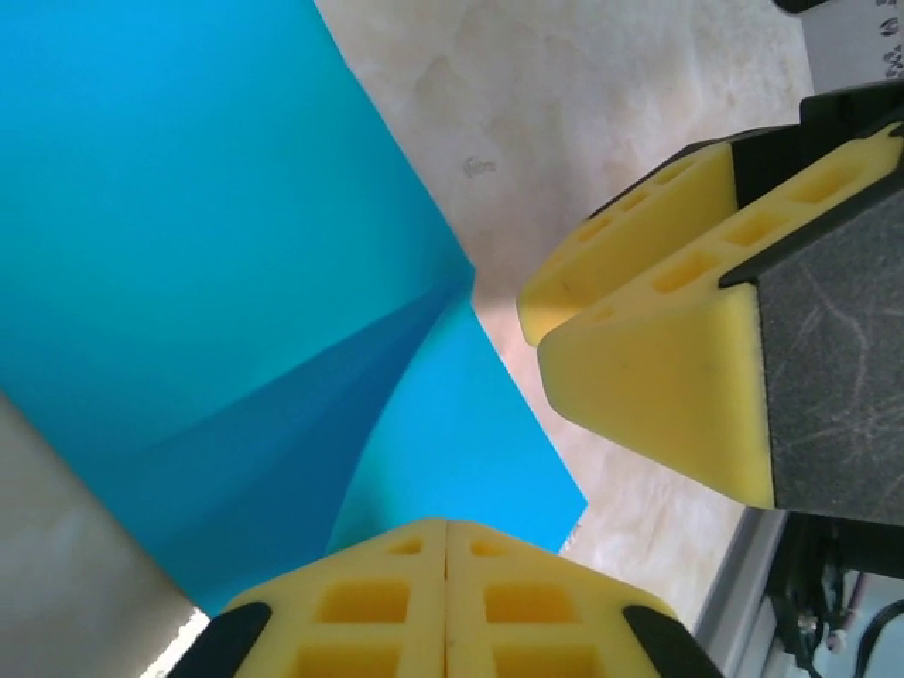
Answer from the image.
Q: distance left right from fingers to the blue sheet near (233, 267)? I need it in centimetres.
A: left by 4 cm
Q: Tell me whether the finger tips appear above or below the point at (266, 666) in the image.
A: above
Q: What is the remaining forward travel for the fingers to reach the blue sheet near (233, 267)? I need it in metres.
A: 0.03 m
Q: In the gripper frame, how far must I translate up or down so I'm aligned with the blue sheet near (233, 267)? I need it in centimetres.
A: up by 4 cm
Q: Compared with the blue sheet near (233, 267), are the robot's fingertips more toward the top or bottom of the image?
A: bottom
